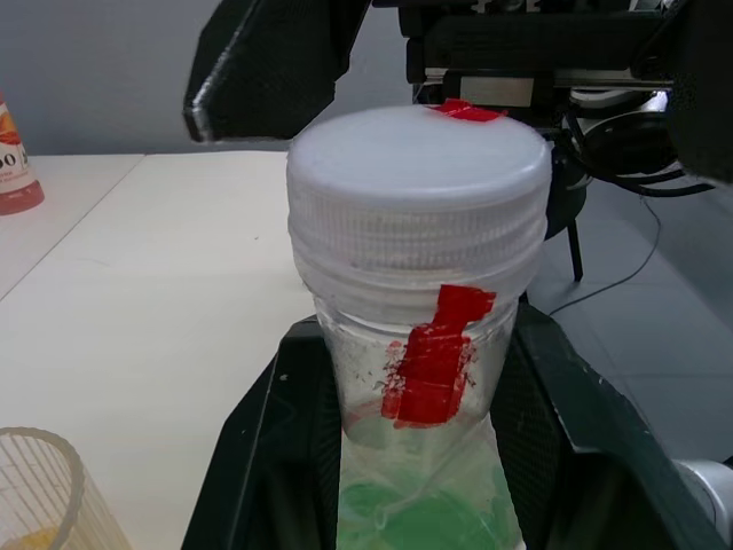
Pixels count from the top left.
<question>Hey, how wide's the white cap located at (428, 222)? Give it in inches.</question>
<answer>Roughly 1.3 inches.</answer>
